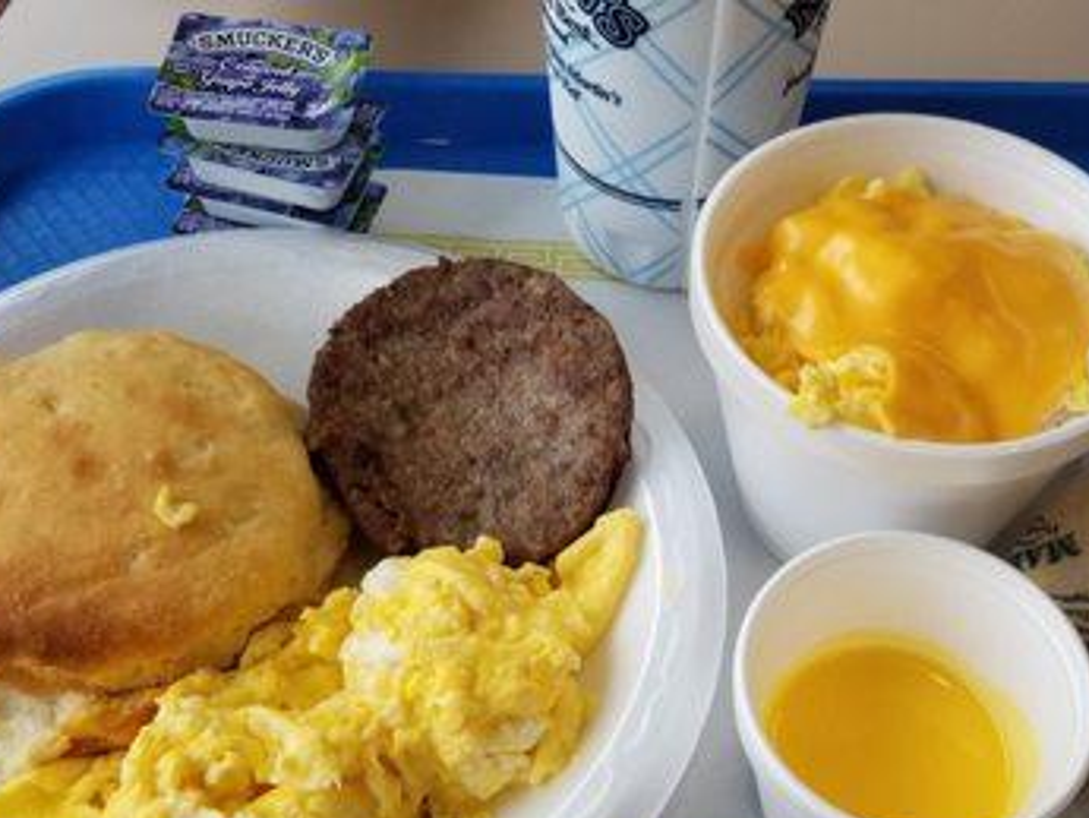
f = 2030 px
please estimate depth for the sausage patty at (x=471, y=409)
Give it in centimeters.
I'd estimate 46.3 centimeters.

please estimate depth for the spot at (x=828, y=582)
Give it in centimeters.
I'd estimate 42.3 centimeters.

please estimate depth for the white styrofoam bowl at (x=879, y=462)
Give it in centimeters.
I'd estimate 42.1 centimeters.

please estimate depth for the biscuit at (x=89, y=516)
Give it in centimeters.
I'd estimate 42.4 centimeters.

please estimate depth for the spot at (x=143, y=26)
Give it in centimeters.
I'd estimate 57.6 centimeters.

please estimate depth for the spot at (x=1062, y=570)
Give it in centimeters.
I'd estimate 44.2 centimeters.

